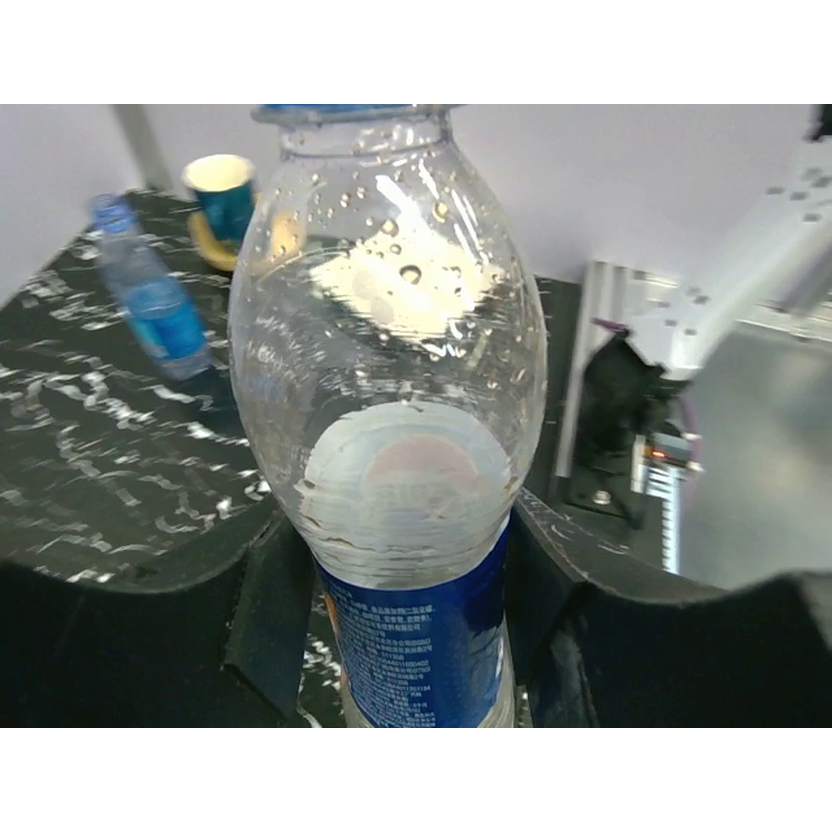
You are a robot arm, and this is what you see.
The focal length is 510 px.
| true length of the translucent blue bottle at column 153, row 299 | 21.3 cm |
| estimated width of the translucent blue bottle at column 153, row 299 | 5.7 cm |
